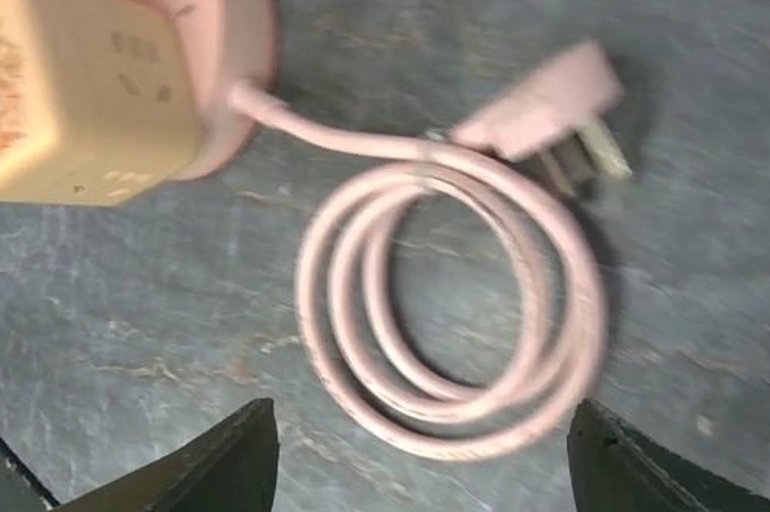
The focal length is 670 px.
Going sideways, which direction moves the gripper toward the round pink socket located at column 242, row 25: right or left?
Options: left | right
left
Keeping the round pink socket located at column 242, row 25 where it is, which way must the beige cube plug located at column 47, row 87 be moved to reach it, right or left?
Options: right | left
right
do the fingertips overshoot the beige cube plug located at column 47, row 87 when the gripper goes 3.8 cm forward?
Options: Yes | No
No
